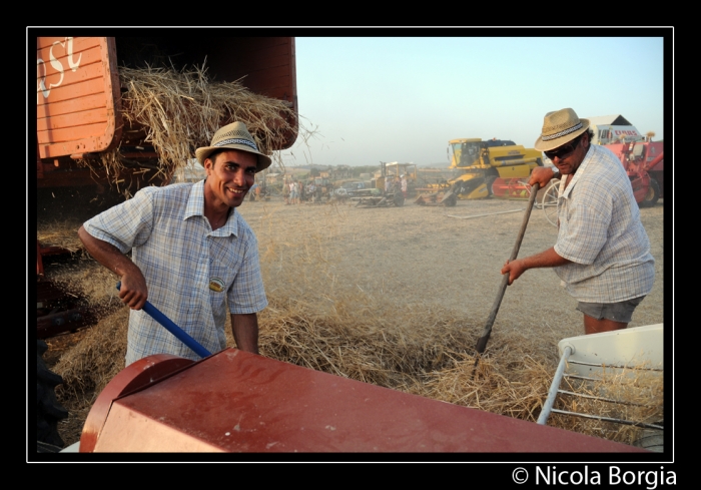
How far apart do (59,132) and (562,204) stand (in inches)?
135

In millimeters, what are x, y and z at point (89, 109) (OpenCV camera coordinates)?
(-1673, -867, 3197)

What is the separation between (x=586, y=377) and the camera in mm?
2443

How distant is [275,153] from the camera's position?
4.08 meters

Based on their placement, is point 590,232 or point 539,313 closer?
point 590,232

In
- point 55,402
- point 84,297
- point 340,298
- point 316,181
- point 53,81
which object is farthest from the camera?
point 316,181

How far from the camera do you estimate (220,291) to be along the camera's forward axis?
244cm

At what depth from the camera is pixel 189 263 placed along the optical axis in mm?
2361

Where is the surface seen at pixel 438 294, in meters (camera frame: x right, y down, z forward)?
(1.29, 0.72, 7.35)

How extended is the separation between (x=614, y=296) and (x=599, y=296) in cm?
8

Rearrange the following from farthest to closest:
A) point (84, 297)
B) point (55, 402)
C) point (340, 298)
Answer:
1. point (340, 298)
2. point (84, 297)
3. point (55, 402)

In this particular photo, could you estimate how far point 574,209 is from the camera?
8.94ft

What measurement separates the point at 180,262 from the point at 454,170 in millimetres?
18441

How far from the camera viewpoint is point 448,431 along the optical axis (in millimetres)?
1238

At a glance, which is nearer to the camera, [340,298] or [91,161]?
[91,161]

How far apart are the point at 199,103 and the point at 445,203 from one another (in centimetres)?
1496

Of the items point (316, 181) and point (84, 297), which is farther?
point (316, 181)

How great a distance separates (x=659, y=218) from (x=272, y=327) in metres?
12.1

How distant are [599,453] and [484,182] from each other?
17.5 m

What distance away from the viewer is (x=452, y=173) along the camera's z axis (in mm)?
22125

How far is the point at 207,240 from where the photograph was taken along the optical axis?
7.86 ft

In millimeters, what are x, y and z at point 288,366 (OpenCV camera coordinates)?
(-198, 389, 1600)

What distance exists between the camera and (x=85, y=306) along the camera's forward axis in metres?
4.30
